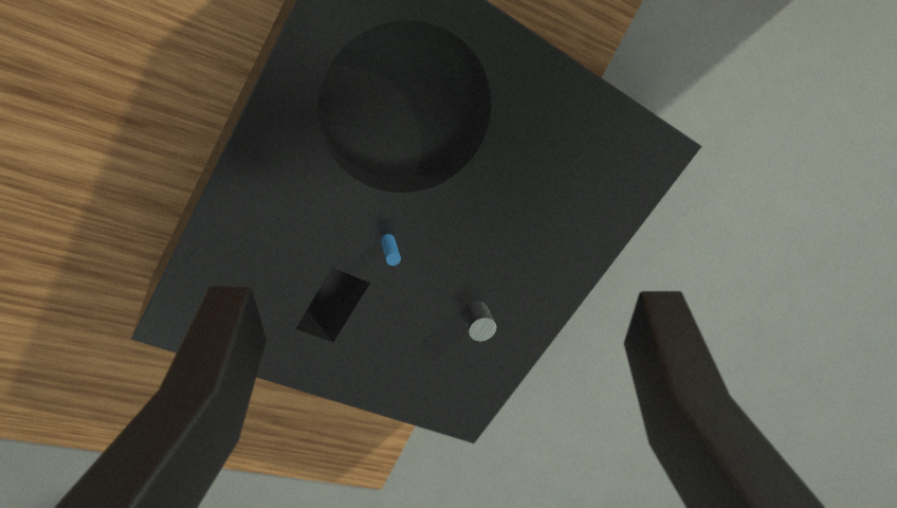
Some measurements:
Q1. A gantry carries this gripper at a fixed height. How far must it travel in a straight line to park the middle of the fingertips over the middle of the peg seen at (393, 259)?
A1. 0.013 m.

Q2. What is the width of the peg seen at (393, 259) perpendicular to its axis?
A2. 0.004 m.

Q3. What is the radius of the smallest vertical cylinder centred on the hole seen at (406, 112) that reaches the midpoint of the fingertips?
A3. 0.025 m.

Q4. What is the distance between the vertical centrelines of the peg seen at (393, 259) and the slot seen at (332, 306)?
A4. 0.027 m.

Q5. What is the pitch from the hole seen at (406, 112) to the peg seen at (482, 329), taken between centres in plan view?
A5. 0.069 m.

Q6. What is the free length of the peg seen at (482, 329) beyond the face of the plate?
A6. 0.009 m.

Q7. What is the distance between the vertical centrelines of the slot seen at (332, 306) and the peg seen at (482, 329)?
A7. 0.045 m.

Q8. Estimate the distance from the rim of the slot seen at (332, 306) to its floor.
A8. 0.014 m.

